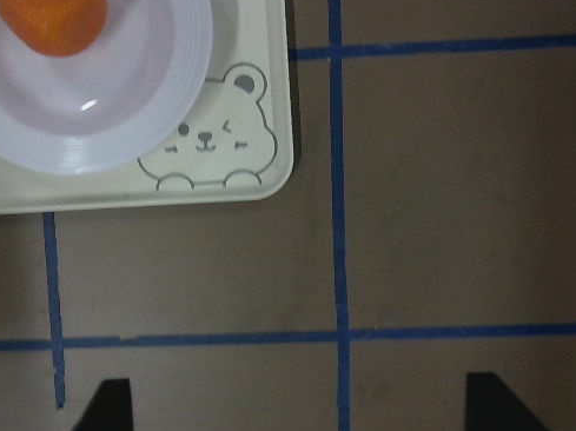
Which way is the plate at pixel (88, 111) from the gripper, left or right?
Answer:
Left.
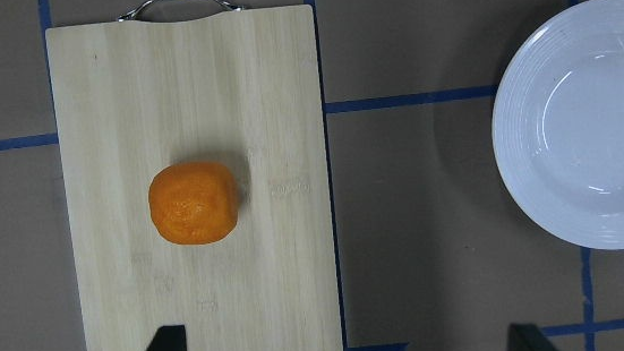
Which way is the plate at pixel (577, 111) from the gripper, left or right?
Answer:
Right.
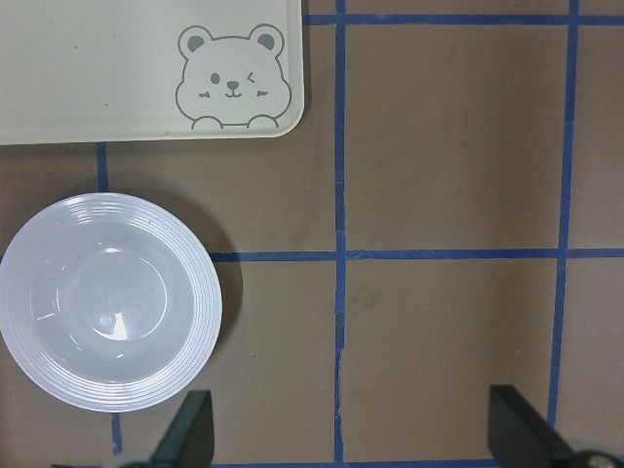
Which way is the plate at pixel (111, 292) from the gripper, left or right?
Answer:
Left.
